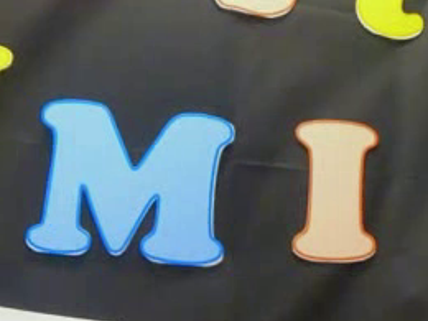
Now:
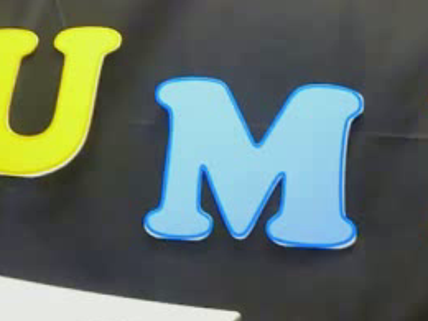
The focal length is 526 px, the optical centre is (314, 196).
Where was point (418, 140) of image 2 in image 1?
[282, 169]
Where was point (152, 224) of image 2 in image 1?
[33, 239]
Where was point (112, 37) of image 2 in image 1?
[4, 54]
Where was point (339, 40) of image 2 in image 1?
[217, 71]
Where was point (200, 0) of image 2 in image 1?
[90, 24]
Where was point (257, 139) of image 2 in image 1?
[135, 161]
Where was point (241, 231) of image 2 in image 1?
[117, 247]
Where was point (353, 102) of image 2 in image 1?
[225, 131]
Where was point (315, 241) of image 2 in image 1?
[185, 258]
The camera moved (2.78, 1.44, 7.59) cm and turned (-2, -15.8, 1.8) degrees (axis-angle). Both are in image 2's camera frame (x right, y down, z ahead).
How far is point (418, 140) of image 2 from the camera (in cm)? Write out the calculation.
In image 1: (282, 169)
Lens distortion: too large to triangulate
Depth by eye: about 88.8 cm
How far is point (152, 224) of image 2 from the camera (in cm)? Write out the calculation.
In image 1: (33, 239)
Lens distortion: too large to triangulate
Depth by eye: about 85.8 cm
